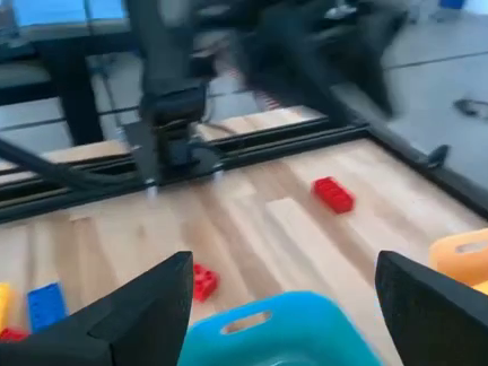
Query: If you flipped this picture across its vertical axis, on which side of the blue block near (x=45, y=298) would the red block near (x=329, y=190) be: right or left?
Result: Left
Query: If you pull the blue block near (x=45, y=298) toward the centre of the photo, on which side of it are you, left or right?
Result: Right
